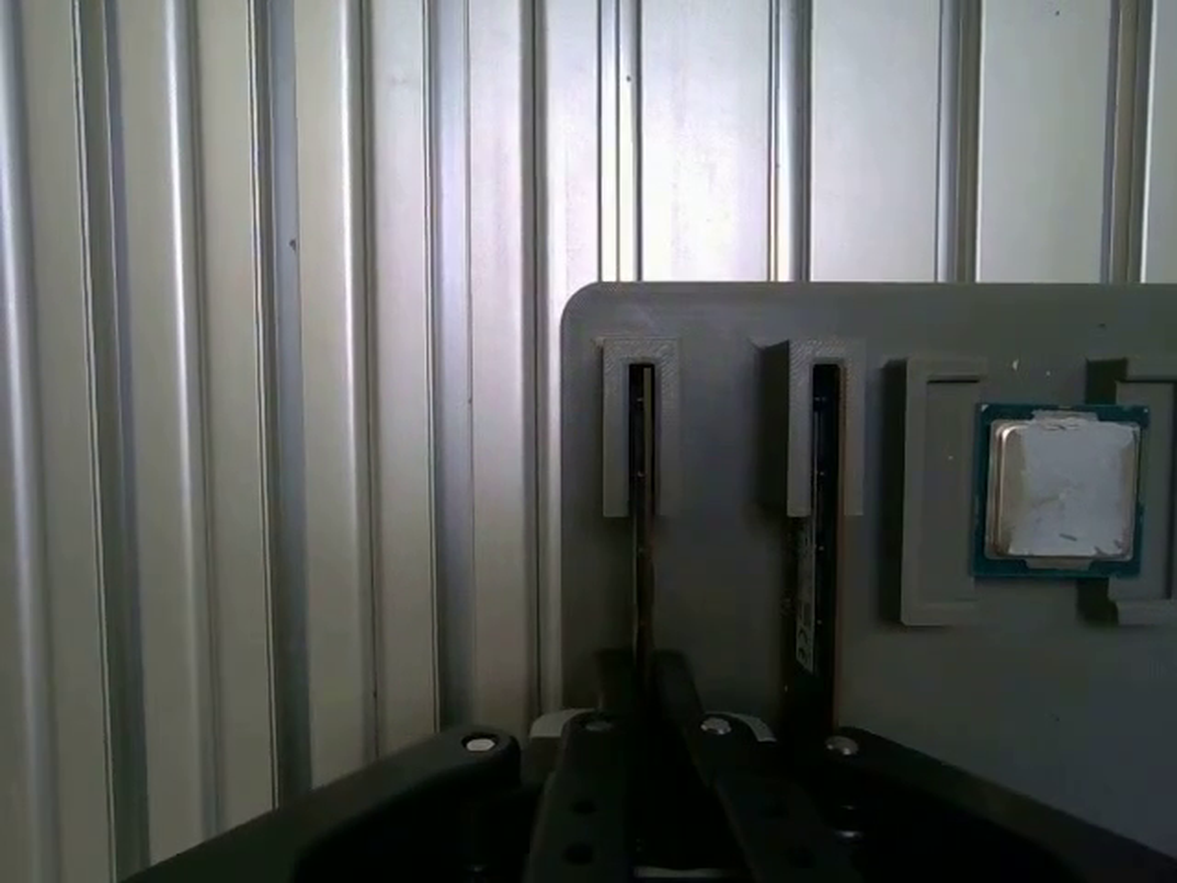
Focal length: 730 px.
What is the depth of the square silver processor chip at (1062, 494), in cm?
15.6
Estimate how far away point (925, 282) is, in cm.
16.3
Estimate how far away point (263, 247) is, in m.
0.17
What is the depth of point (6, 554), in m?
0.17
